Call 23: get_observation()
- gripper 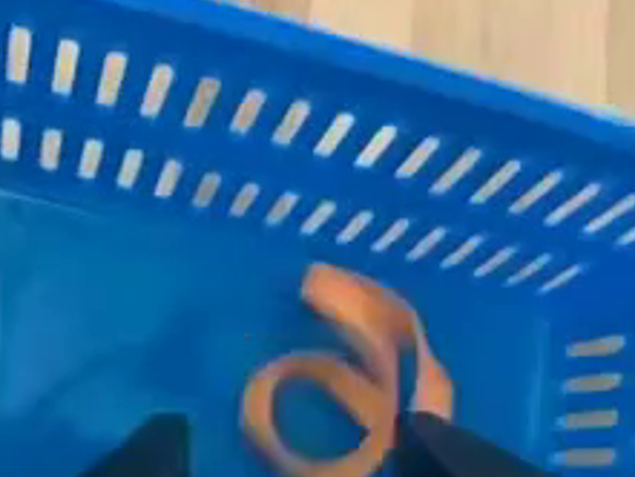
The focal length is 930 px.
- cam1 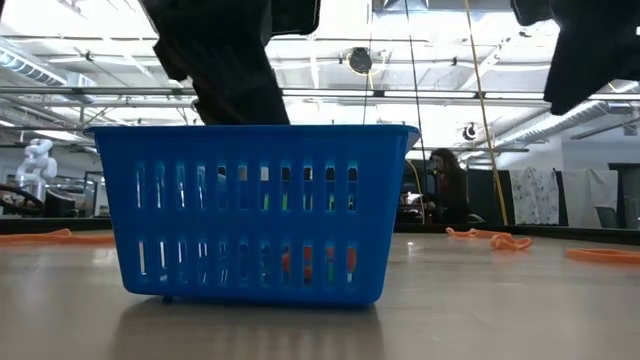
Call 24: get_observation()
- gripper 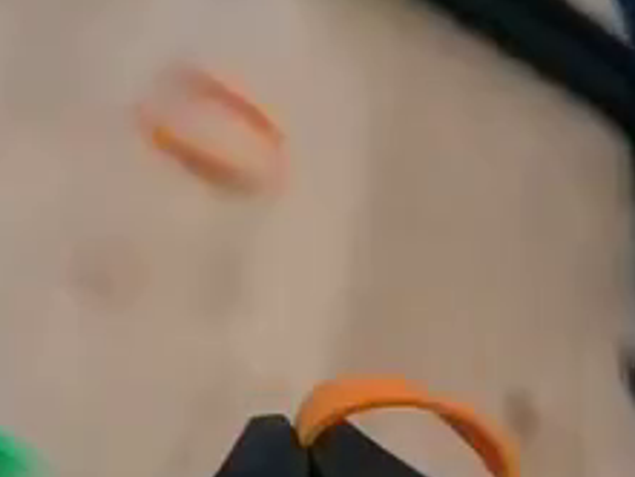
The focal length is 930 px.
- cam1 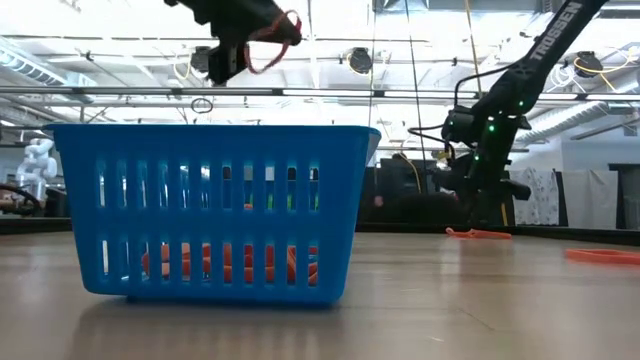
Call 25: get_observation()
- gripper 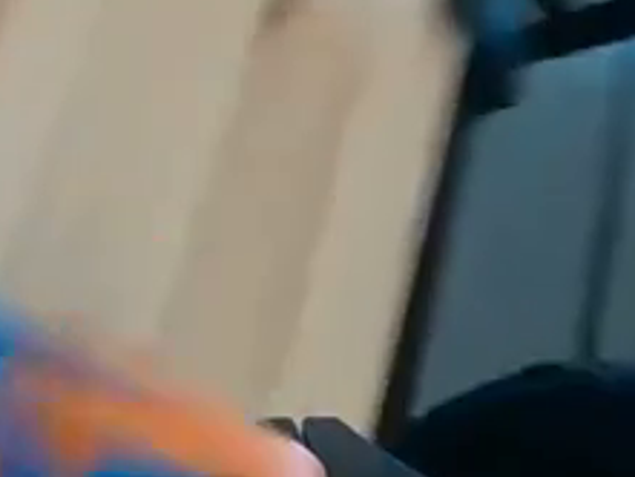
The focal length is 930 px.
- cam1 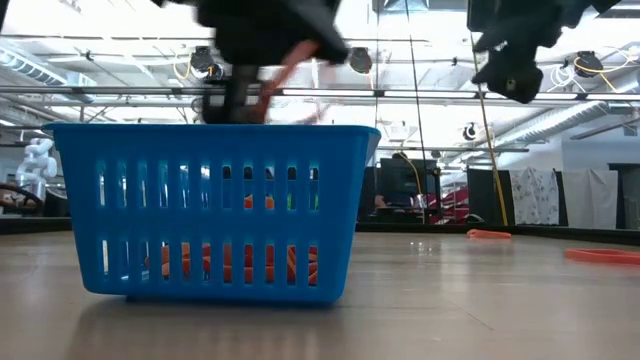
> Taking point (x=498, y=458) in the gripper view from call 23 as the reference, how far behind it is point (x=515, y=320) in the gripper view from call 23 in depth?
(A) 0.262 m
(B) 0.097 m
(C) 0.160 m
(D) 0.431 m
(B)
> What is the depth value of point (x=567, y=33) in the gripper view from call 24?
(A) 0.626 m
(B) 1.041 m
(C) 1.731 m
(A)
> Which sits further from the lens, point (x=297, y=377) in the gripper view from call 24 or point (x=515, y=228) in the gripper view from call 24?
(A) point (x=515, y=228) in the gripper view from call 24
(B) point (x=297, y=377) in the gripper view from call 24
(A)
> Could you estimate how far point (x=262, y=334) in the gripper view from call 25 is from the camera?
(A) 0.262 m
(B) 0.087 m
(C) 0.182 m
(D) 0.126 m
(A)
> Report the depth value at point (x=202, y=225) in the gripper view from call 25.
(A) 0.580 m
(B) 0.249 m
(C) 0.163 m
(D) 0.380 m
(B)
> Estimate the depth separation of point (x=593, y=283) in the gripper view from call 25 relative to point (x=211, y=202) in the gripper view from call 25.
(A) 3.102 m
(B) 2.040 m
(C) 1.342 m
(B)
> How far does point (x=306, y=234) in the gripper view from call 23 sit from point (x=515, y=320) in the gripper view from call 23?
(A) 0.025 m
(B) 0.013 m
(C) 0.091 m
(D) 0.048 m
(D)
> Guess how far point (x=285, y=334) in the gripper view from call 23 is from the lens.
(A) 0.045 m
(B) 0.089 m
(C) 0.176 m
(C)
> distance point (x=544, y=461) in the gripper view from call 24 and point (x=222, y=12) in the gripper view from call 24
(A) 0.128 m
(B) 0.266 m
(B)
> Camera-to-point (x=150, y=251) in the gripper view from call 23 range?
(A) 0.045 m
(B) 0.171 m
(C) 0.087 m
(B)
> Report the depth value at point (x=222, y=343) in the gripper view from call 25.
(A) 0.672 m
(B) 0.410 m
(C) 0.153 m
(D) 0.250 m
(D)
